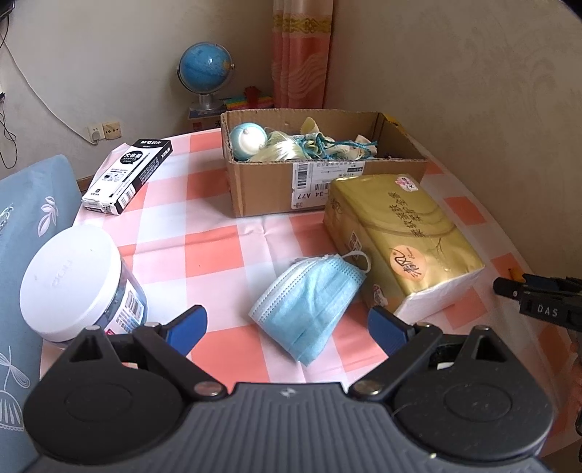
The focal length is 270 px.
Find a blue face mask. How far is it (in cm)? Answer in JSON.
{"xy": [302, 307], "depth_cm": 18.8}
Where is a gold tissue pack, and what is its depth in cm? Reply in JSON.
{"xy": [425, 265], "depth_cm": 17.7}
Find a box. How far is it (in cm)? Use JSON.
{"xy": [261, 187], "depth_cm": 25.5}
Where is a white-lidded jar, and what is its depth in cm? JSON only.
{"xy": [77, 283], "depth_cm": 14.2}
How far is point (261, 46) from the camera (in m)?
0.936
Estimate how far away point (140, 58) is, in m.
0.807
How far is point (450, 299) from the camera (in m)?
0.202
